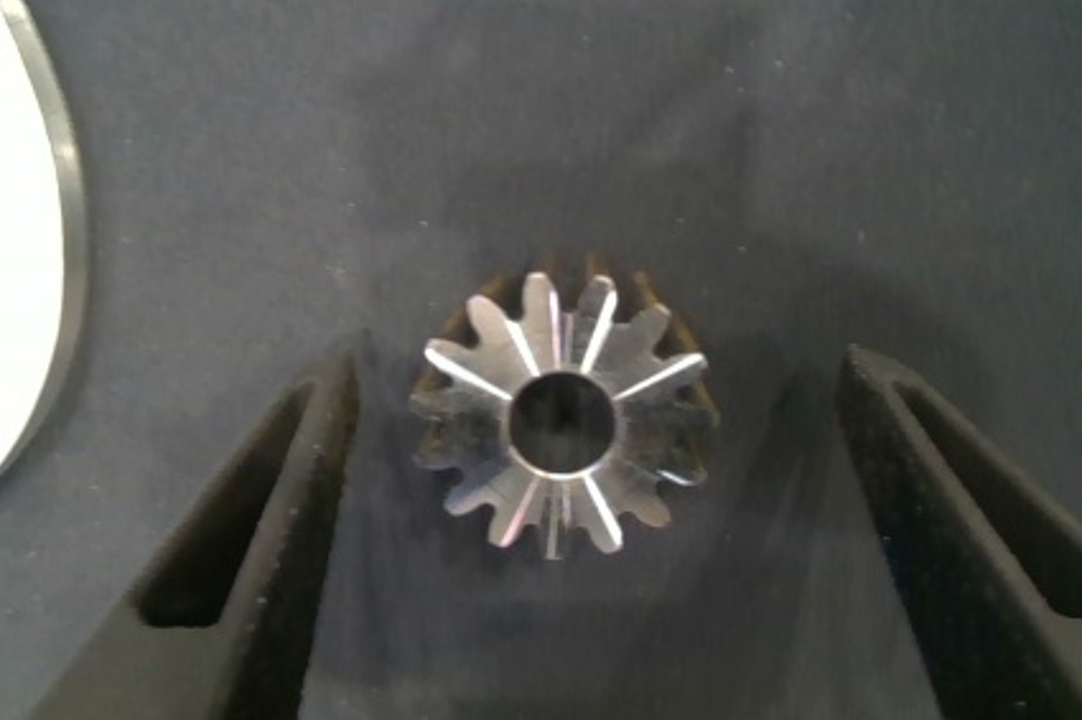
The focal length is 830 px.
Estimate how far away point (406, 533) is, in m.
0.150
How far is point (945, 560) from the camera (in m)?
0.090
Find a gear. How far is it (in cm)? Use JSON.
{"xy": [569, 426], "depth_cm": 12.6}
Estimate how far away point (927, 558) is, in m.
0.095
